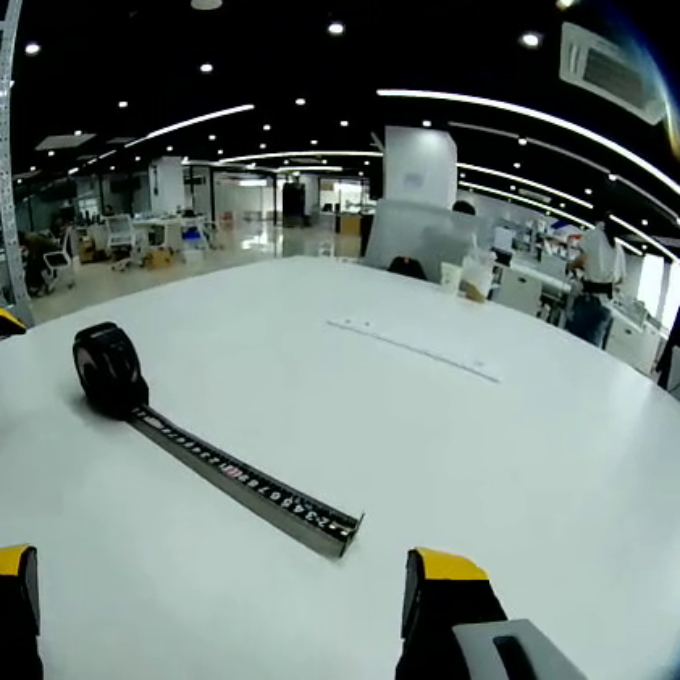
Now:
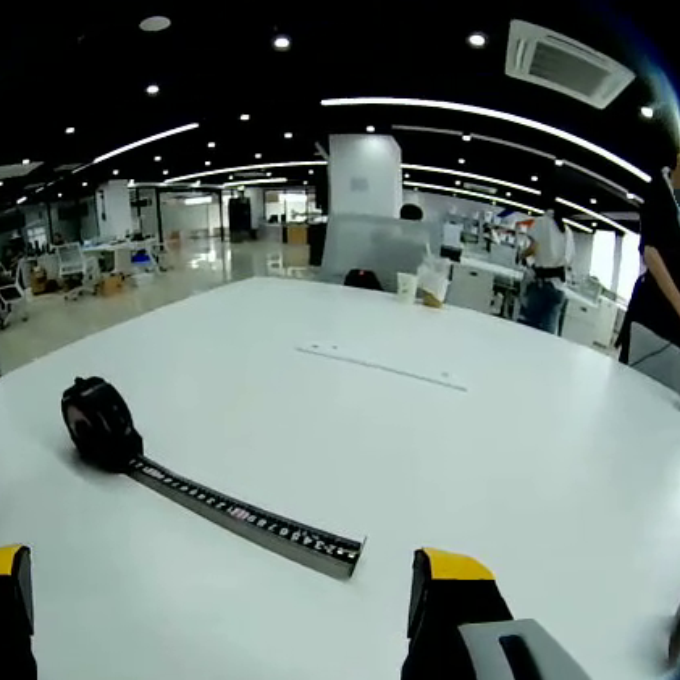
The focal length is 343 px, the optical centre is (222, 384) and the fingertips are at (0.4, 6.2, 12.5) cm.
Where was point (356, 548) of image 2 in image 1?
[351, 525]
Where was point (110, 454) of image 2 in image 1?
[114, 401]
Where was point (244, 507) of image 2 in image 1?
[238, 465]
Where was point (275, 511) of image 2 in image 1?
[269, 473]
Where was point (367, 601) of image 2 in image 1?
[357, 582]
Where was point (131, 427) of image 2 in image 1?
[138, 374]
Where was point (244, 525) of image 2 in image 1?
[235, 484]
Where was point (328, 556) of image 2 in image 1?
[319, 529]
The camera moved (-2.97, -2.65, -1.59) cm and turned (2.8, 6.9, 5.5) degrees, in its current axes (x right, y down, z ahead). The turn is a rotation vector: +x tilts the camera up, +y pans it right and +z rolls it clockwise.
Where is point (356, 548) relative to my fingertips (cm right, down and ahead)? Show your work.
Same point in image 1: (351, 525)
Lens distortion: too large to triangulate
Estimated depth ≈ 21.4 cm
Right of the camera ≈ 9.6 cm
Down from the camera ≈ 11.9 cm
Offset = (right, down, depth) − fingertips = (9.6, 11.9, 21.4) − (0.4, 6.2, 12.5) = (9.2, 5.7, 8.9) cm
Between the fingers? no
